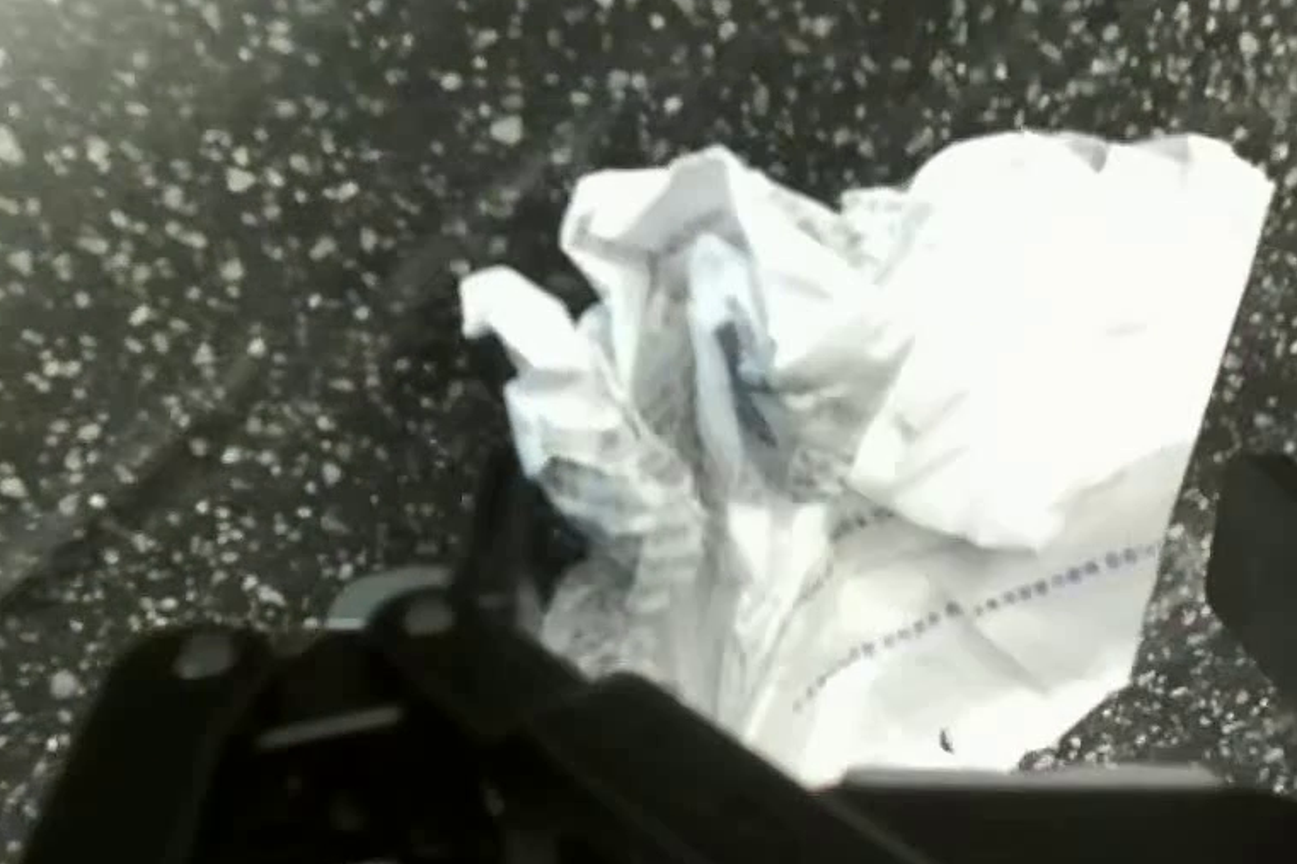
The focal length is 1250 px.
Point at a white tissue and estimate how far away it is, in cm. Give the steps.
Pixel: (858, 334)
Endpoints: (536, 478), (1190, 444)
Span in pixels = √((1190 − 536)² + (478 − 444)²) = 655 px
Physical span ≈ 8.6 cm
Distance from the camera = focal length × physical span ÷ span in pixels = 1250 × 8.6 ÷ 655 = 16.4 cm
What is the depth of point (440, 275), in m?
0.159
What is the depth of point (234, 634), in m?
0.108
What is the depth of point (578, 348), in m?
0.155
